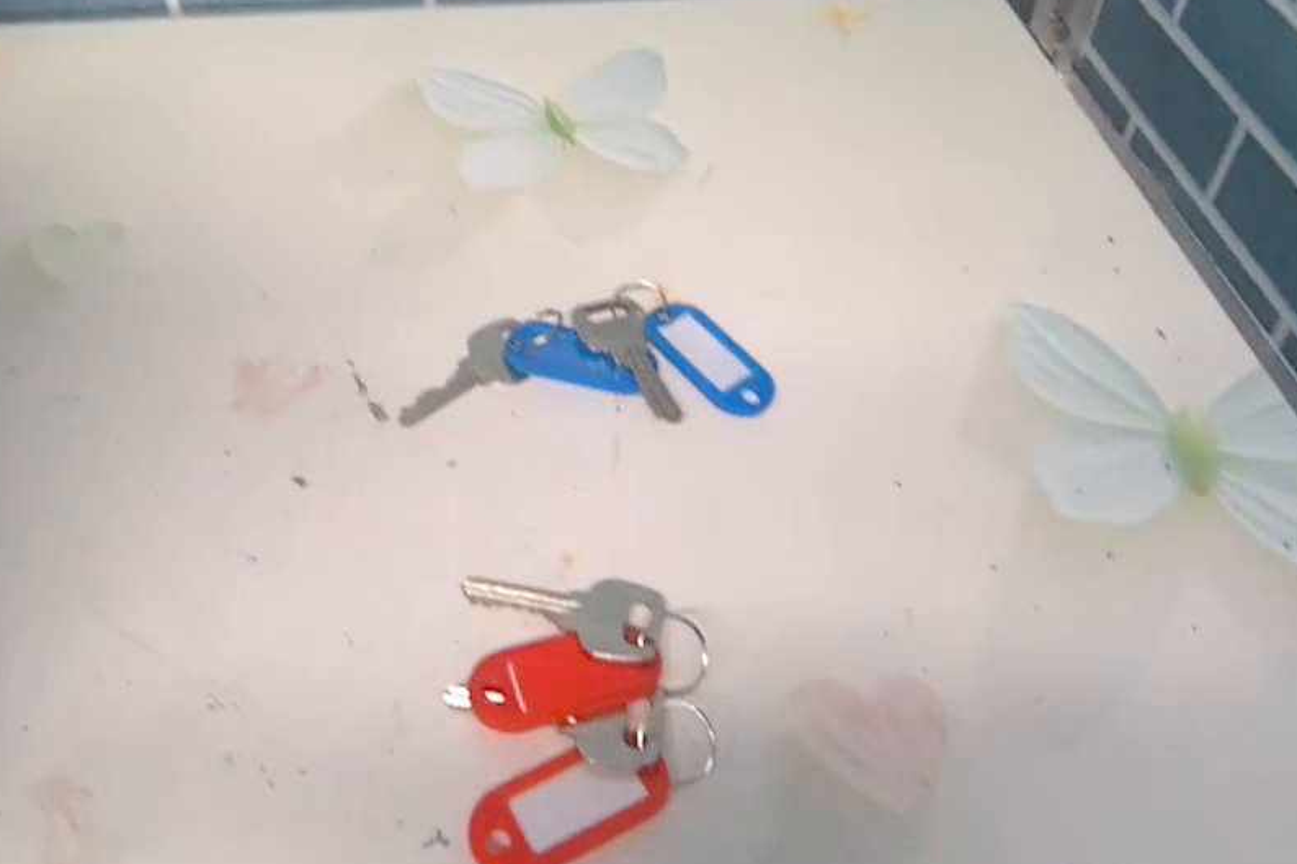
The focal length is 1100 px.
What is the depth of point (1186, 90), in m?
0.477
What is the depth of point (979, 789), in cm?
26.0
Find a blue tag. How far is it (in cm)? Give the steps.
Location: (685, 332)
Opposite edges: (657, 312), (764, 411)
Span in the image = √((764 − 657)² + (411 − 312)²) = 146 px
Real span ≈ 4.7 cm
Distance from the camera = focal length × real span / span in the image = 1100 × 4.7 / 146 = 35.4 cm
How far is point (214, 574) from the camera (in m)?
0.303
